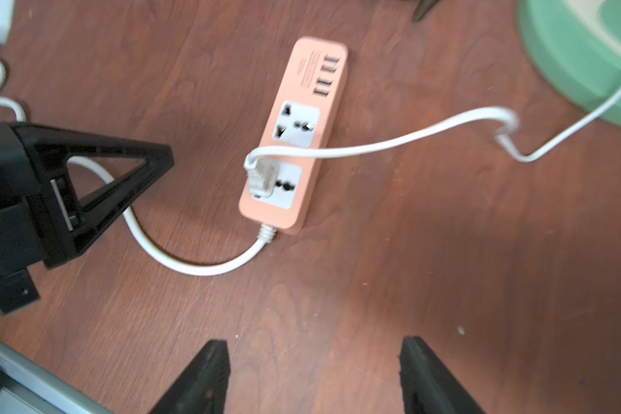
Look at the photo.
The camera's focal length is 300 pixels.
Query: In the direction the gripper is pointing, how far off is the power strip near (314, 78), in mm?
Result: About 210 millimetres along the axis.
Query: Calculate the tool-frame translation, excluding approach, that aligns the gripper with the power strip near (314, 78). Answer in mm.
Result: It's 7 millimetres left and 49 millimetres up.
